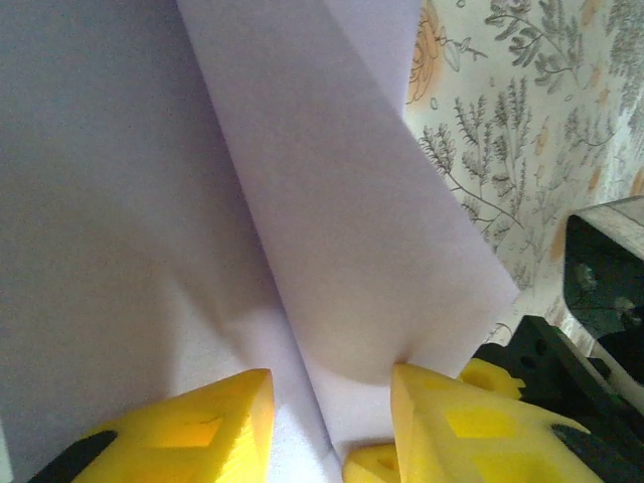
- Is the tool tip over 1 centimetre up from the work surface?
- Yes
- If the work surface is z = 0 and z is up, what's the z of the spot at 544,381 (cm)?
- 4.7 centimetres
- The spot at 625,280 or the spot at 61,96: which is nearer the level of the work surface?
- The spot at 61,96
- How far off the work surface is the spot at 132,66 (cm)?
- 0.0 centimetres
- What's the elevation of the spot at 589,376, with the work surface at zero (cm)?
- 5.8 centimetres
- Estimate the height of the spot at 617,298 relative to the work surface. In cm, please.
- 5.9 centimetres
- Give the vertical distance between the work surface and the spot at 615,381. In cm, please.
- 6.5 centimetres
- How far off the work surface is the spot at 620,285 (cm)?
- 5.9 centimetres
